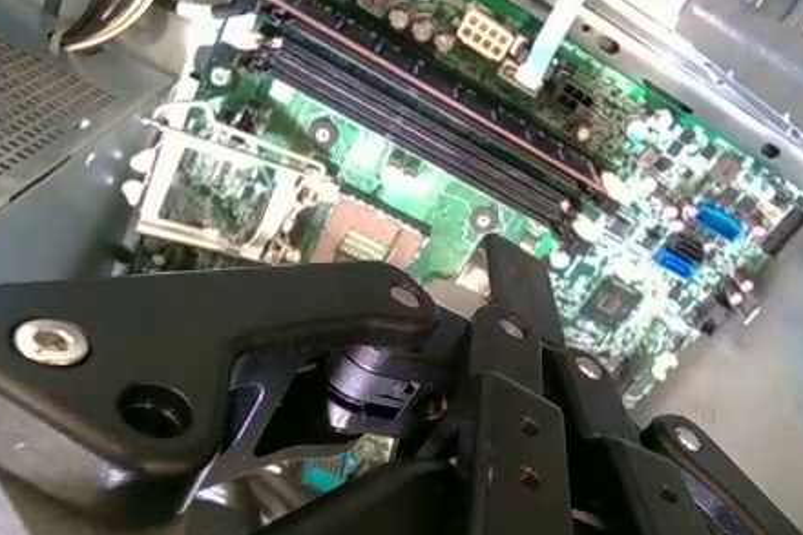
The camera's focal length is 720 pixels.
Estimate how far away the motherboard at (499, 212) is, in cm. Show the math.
Real span ≈ 24.2 cm
Edges: (209, 64), (718, 324)
Span in pixels = sqrt((718 - 209)^2 + (324 - 64)^2) = 572 px
Distance = focal length * real span / span in pixels = 720 * 24.2 / 572 = 30.5 cm
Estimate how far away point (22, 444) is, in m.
0.064
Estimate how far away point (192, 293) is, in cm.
8.9
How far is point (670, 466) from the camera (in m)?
0.099
